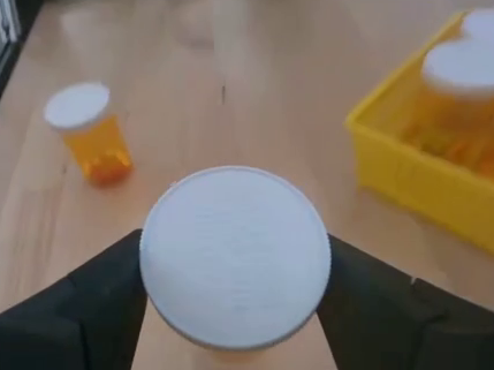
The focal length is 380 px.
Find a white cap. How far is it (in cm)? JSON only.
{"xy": [236, 246], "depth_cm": 9.3}
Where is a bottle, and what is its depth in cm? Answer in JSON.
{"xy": [472, 69], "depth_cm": 20.4}
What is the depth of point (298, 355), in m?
0.193
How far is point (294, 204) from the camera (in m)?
0.098
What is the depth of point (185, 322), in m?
0.086
